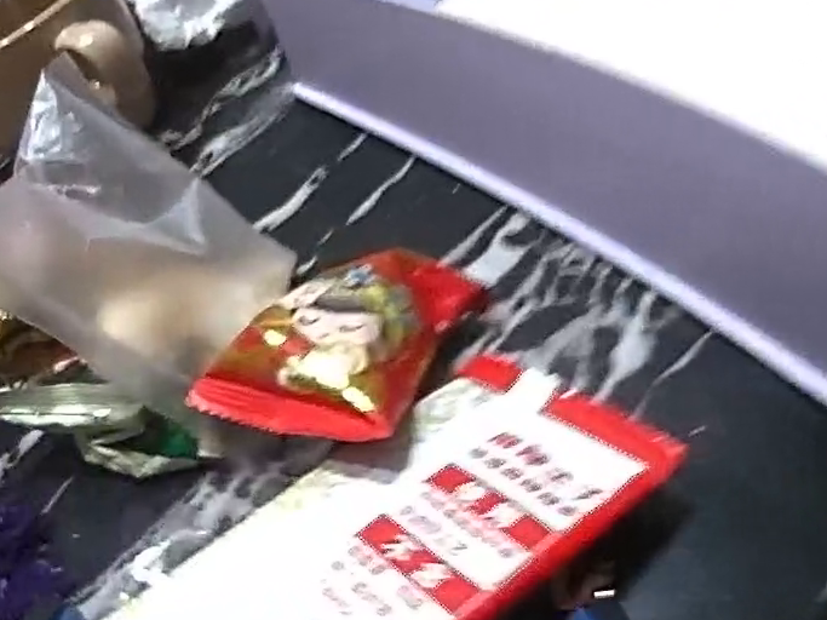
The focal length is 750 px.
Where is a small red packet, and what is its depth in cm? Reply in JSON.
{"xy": [343, 351], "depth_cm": 15.1}
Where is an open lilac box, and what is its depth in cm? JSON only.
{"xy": [645, 230], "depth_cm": 16.5}
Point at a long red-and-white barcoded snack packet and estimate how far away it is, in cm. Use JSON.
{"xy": [403, 569], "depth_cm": 12.5}
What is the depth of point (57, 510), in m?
0.200
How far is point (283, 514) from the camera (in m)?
0.144
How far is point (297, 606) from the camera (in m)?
0.126
